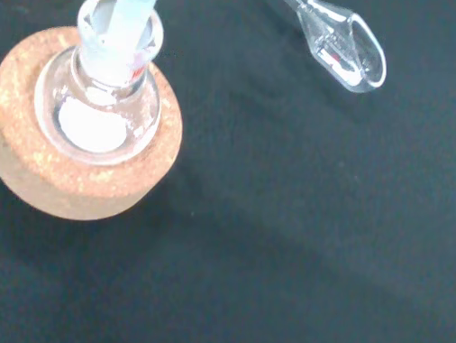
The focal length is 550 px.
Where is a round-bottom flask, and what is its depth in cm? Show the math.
Position in the image: (98, 108)
Edge pixels: (60, 54), (160, 111)
Span in pixels = √((160 − 60)² + (111 − 54)²) = 115 px
Physical span ≈ 4.5 cm
Depth = focal length × physical span / span in pixels = 550 × 4.5 / 115 = 21.5 cm
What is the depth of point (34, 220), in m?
0.233
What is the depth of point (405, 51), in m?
0.411
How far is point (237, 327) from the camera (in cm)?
26.5
